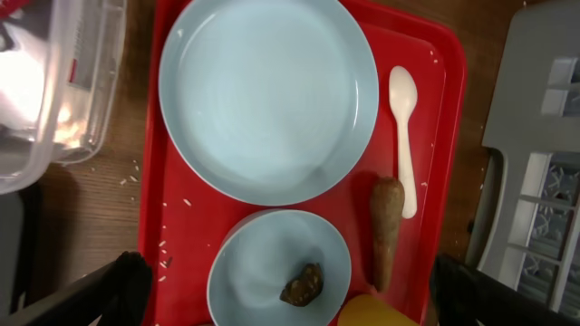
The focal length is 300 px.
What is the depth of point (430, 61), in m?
0.305
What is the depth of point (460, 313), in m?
0.081
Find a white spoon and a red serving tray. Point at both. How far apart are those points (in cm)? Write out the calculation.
White spoon: at (401, 82), depth ≈ 29.1 cm
Red serving tray: at (413, 43), depth ≈ 29.6 cm
Difference in the image plane ≈ 4.3 cm
Depth difference = 29.6 − 29.1 = 0.5 cm
Total distance = √(difference in the image plane² + depth difference²) = √(4.3² + 0.5²) = 4.3 cm
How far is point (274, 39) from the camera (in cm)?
24.6
